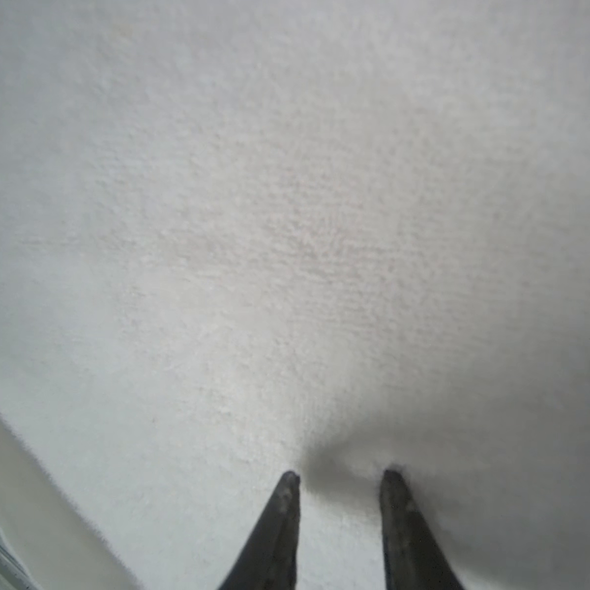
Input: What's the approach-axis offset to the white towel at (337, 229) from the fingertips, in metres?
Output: 0.014 metres
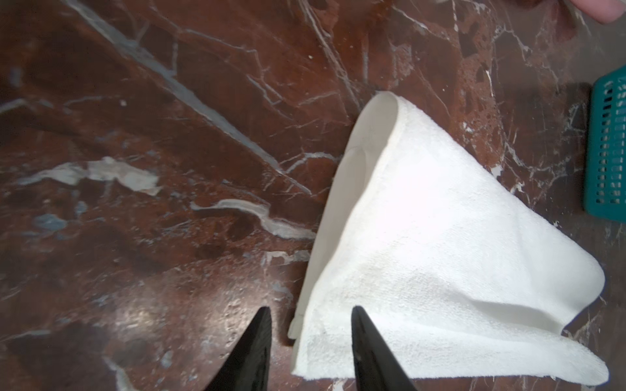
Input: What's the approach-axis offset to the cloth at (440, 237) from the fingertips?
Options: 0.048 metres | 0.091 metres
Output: 0.091 metres
